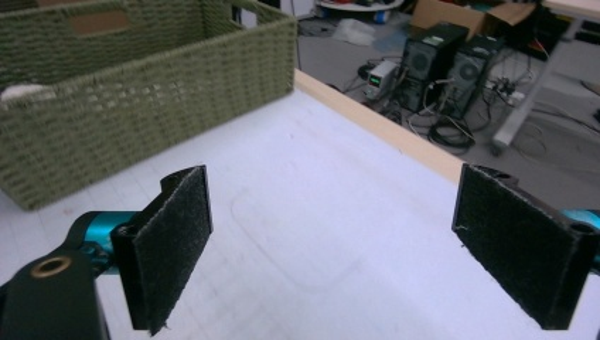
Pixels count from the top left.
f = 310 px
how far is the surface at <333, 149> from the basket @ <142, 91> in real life 23.7 cm
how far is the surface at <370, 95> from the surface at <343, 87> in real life 23.4 cm
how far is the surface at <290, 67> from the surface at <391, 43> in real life 217.3 cm
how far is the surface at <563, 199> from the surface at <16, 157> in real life 166.5 cm
